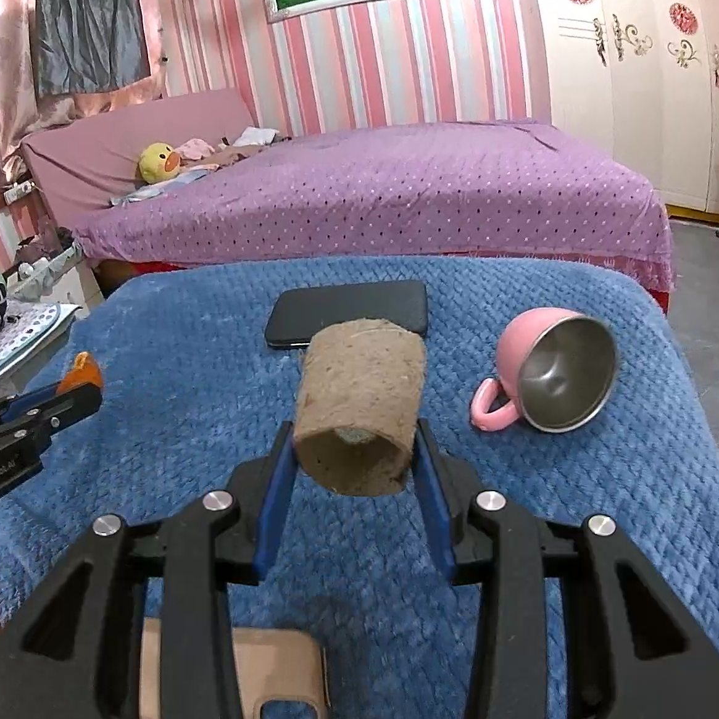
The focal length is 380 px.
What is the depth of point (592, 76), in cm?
145.3
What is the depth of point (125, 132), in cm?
158.2
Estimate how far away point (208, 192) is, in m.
1.203
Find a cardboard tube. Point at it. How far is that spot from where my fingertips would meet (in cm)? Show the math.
Where the fingertips would meet: pixel (354, 435), depth ≈ 12.9 cm
Cardboard tube: pixel (358, 407), depth ≈ 10.8 cm
Forward = object depth - fingertip depth = 10.8 - 12.9 = -2.1 cm
Right of the fingertips ≈ 0.1 cm
Down from the fingertips ≈ -1.5 cm
Distance = √(forward² + right² + down²) = √((-2.1)² + 0.1² + (-1.5)²) = 2.6 cm
